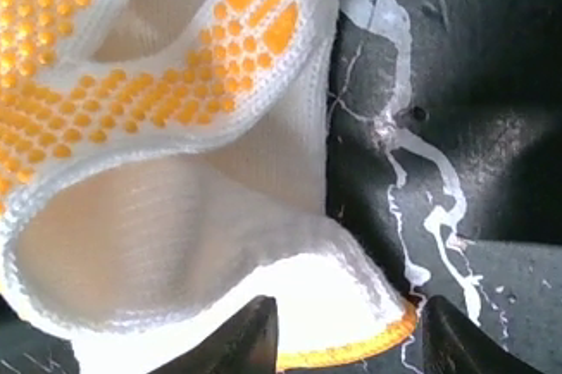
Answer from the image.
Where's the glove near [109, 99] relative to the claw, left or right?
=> left
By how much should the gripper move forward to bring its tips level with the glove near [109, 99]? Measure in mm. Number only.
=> 18
